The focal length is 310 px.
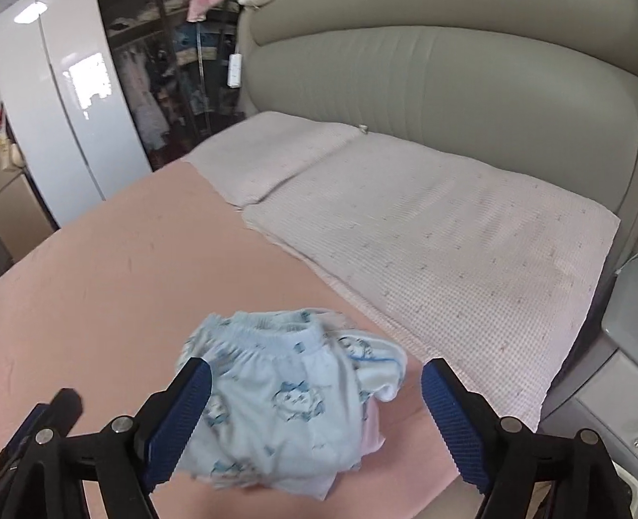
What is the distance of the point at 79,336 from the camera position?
1.493 feet

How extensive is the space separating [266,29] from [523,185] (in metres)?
1.07

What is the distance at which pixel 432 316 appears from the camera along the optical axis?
0.35m

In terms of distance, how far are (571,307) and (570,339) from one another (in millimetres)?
42

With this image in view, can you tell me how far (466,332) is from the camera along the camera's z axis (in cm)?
31.4

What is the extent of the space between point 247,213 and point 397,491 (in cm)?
57.7

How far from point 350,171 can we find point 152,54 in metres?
1.63

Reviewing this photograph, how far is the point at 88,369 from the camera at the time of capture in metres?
0.39

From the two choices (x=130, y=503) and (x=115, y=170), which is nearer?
(x=130, y=503)

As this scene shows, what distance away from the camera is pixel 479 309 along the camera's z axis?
1.058 ft

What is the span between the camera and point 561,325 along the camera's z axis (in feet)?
0.92

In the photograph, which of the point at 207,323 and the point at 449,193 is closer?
the point at 207,323

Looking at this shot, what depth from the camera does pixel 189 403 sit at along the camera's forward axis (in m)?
0.09

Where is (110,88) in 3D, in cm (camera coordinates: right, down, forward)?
(-119.6, -101.9, 126.3)

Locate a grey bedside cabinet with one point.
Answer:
(637,409)

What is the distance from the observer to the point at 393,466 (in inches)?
10.13

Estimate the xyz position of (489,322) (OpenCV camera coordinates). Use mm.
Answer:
(196, 69, 306)

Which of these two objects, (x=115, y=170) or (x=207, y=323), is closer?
(x=207, y=323)
